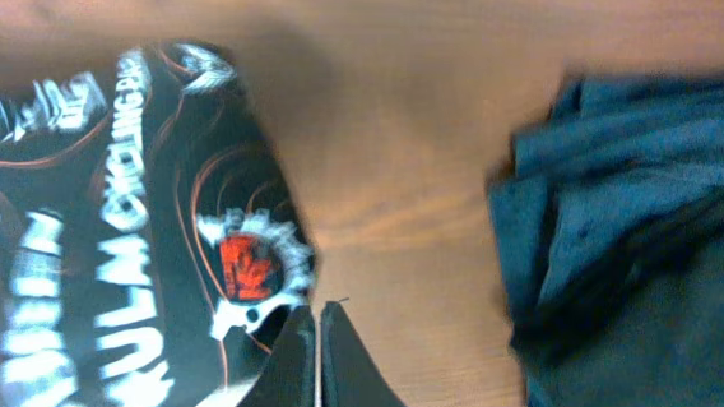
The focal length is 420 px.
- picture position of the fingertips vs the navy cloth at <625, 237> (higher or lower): Lower.
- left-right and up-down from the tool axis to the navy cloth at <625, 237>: Right 23.7 cm, down 9.7 cm.
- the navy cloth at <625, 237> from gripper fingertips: 32.4 cm.
